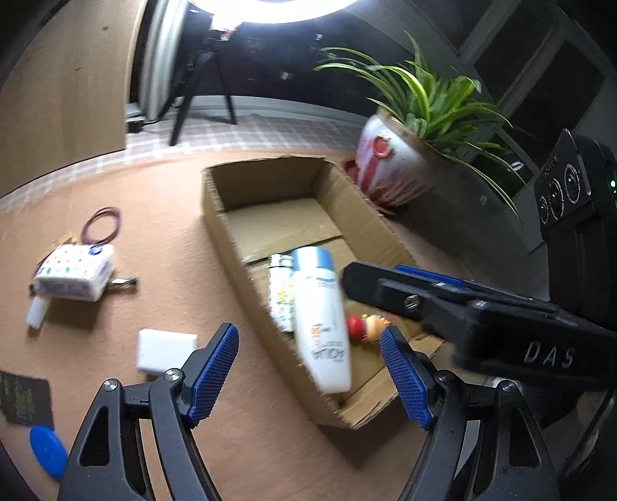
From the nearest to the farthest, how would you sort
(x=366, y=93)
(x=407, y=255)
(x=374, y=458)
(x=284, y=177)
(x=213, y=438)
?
(x=213, y=438) < (x=374, y=458) < (x=407, y=255) < (x=284, y=177) < (x=366, y=93)

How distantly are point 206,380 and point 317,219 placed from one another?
25.7 cm

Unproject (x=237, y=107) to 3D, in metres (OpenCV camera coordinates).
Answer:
(-0.157, -0.339, 0.422)

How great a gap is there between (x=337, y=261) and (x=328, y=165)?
128mm

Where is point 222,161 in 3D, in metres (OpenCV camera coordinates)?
(-0.127, -0.148, 0.309)

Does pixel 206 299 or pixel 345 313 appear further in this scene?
pixel 345 313

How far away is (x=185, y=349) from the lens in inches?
5.98

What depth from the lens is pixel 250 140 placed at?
371 mm

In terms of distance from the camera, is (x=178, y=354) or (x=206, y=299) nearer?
(x=178, y=354)

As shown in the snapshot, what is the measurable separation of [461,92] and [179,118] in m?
0.404

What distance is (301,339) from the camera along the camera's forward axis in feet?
0.612

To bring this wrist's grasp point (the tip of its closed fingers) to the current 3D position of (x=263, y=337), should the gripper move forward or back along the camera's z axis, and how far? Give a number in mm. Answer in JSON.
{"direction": "forward", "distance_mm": 63}

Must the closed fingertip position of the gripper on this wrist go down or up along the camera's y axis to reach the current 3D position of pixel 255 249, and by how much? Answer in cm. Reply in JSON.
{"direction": "up", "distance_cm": 4.8}

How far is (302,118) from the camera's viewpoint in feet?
1.668

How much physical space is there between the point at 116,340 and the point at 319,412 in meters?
0.180

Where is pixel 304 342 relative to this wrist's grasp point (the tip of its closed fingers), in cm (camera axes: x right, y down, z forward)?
(-0.4, 3.0, 5.3)

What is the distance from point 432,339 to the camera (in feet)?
0.742

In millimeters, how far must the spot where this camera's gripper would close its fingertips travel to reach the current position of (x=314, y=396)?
61

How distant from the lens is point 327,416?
5.70 inches

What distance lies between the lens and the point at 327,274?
22.6cm

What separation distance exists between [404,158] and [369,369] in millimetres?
272

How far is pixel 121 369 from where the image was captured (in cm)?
13.5

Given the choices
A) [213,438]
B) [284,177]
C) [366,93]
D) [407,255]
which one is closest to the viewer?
[213,438]

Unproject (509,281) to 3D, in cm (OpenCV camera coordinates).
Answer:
(61.9, 5.7, 54.2)

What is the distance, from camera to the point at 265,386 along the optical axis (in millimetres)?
181

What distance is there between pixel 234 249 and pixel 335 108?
61.3 cm
